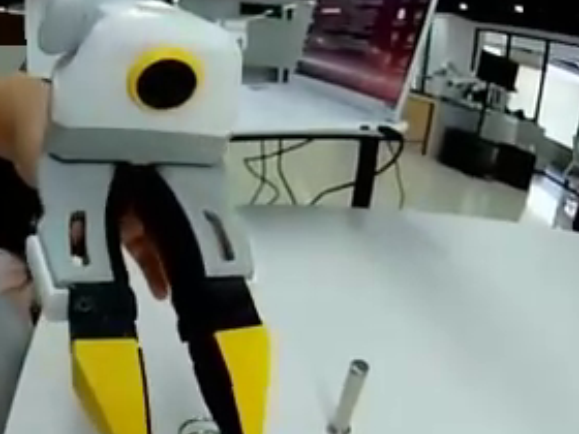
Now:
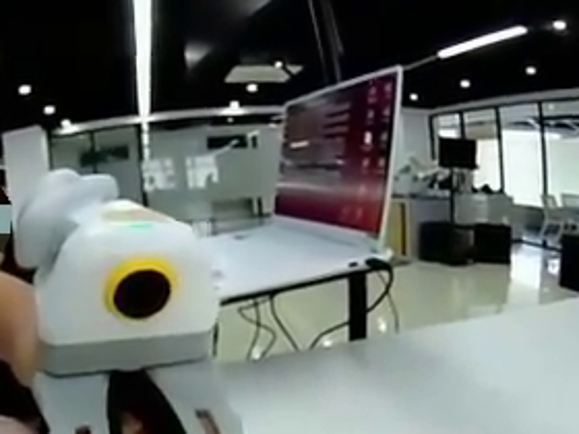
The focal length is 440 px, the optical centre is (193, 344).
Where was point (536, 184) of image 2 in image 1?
[571, 126]
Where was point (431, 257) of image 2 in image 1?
[450, 162]
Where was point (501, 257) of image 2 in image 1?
[520, 182]
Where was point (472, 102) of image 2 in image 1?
[523, 28]
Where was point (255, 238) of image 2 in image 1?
[273, 92]
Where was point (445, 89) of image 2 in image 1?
[498, 8]
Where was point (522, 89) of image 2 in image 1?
[577, 33]
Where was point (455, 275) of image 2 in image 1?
[471, 185]
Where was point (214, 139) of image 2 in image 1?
[247, 5]
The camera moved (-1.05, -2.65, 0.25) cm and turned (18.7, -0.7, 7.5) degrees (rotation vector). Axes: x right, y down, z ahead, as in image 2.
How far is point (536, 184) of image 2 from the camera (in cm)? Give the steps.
Same point in image 1: (571, 126)
Lens distortion: too large to triangulate
Estimated depth ≈ 403.7 cm
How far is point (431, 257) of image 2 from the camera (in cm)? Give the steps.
Same point in image 1: (450, 162)
Lens distortion: too large to triangulate
Estimated depth ≈ 446.5 cm
